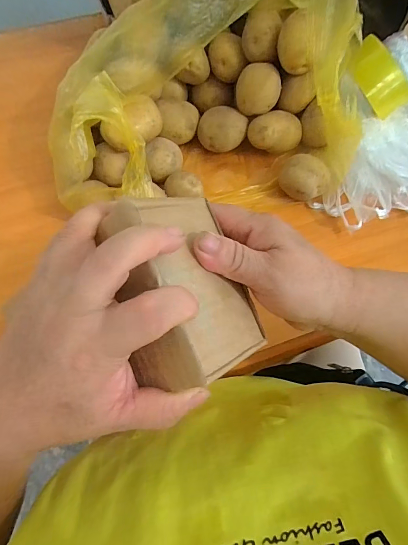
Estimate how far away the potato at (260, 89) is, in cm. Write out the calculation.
Endpoints: (257, 63), (257, 115)
Actual size ~ 6.7 cm
Apparent size = 115 - 63 = 52 px
Focal length ~ 340 px
Distance = focal length * actual size / apparent size = 340 * 6.7 / 52 = 43.8 cm
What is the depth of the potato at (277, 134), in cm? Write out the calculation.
Endpoints: (247, 131), (301, 131)
Actual size ~ 7.3 cm
Apparent size = 301 - 247 = 54 px
Distance = focal length * actual size / apparent size = 340 * 7.3 / 54 = 46.0 cm
